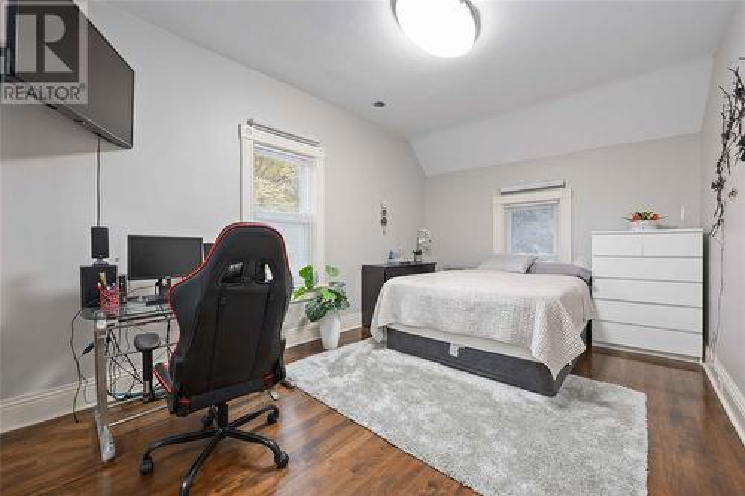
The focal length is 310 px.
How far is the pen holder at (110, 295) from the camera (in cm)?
174.5
